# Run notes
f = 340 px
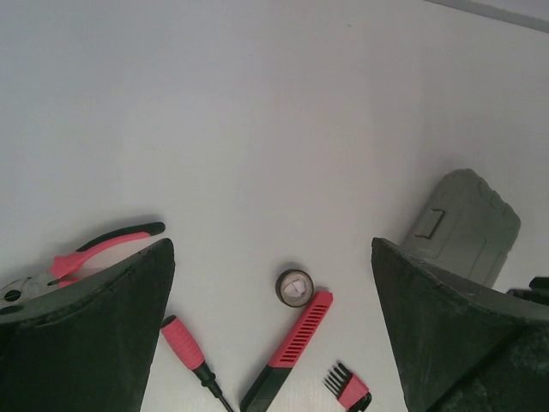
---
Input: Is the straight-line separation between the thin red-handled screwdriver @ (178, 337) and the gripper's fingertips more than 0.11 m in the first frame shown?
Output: Yes
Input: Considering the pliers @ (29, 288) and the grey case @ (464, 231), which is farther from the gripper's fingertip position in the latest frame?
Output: The grey case
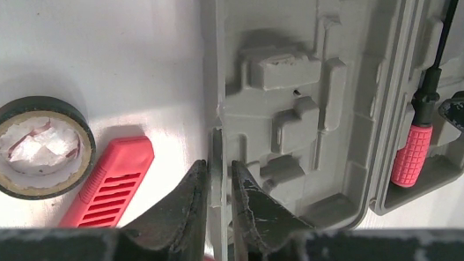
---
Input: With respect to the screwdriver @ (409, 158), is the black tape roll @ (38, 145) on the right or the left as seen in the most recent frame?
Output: Left
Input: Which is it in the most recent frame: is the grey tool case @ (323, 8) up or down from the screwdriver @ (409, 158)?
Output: Up
